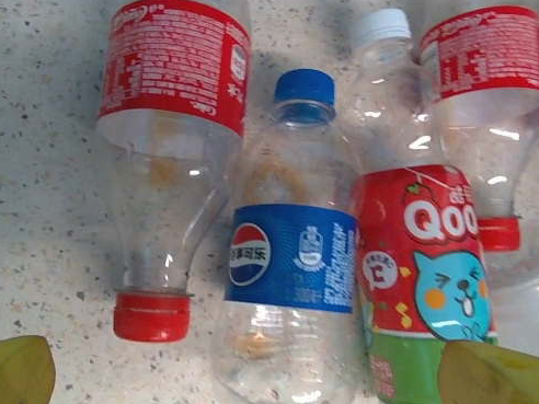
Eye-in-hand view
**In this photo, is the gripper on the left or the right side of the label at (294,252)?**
left

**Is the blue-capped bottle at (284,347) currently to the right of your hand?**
yep

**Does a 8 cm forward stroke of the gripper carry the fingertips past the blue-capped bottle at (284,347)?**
yep

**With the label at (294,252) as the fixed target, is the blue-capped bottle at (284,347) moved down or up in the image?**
up

